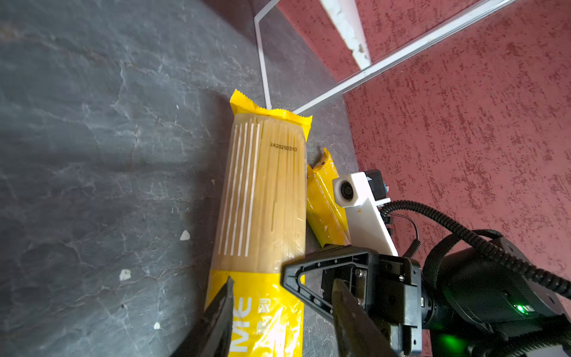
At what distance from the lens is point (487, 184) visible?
534 millimetres

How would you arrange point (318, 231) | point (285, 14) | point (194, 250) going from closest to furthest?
point (194, 250) → point (318, 231) → point (285, 14)

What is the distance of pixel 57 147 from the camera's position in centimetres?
13.1

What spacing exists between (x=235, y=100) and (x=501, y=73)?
0.751m

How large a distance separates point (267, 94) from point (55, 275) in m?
0.312

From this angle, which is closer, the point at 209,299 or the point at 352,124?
the point at 209,299

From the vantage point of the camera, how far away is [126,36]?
18.2 cm

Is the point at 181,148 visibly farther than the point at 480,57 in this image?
No

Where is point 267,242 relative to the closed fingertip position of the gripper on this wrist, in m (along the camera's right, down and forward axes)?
(-0.013, -0.001, 0.065)

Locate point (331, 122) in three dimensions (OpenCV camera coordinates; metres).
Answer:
(0.139, -0.147, 0.578)

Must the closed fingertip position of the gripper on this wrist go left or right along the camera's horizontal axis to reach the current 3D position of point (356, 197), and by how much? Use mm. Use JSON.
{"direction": "right", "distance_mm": 72}

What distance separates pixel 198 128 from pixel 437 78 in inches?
29.61

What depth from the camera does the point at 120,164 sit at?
0.510 ft

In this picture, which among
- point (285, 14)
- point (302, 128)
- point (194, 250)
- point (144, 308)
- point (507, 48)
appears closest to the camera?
point (144, 308)

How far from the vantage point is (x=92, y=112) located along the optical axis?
150 mm

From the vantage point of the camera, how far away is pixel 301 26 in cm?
55.1

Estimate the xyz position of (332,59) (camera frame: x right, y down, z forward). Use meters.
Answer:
(0.167, -0.375, 0.684)

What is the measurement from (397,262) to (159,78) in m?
0.273

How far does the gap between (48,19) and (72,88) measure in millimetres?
49

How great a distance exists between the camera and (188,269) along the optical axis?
6.94 inches

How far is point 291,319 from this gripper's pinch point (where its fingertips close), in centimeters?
8.2

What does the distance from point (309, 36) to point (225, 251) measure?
0.625 meters

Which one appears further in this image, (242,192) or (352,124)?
(352,124)

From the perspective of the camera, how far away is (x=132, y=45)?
0.184m

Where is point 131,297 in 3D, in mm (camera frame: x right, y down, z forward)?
(-107, 80, 142)

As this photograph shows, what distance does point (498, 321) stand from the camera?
16.9cm

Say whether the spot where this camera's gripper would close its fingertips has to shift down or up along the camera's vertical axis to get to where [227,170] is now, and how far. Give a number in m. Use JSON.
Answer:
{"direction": "up", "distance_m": 0.056}
